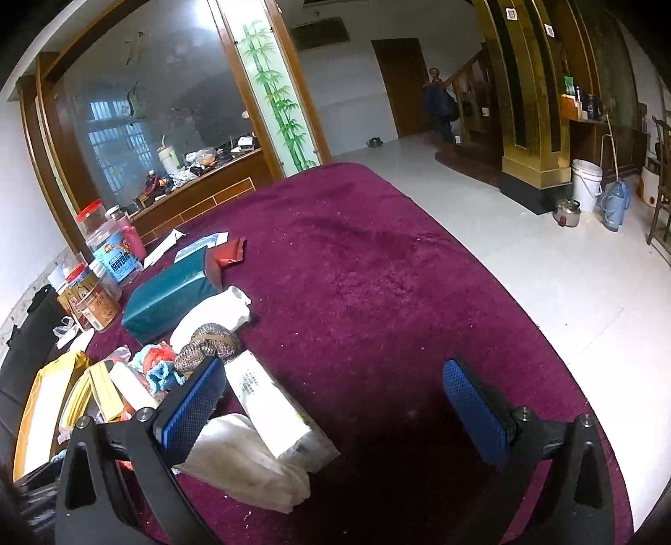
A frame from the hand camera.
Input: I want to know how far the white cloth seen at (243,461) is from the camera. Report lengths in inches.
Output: I'd say 3.9 inches.
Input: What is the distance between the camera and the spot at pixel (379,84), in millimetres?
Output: The spot at pixel (379,84) sits about 3392 millimetres away.
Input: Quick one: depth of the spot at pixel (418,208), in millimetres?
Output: Looks like 345 millimetres.
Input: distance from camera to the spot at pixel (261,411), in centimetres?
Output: Close to 11.5 centimetres.
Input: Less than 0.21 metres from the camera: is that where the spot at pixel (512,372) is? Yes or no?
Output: Yes
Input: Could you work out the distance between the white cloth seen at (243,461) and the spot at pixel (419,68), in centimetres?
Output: That's roughly 513.4 centimetres.
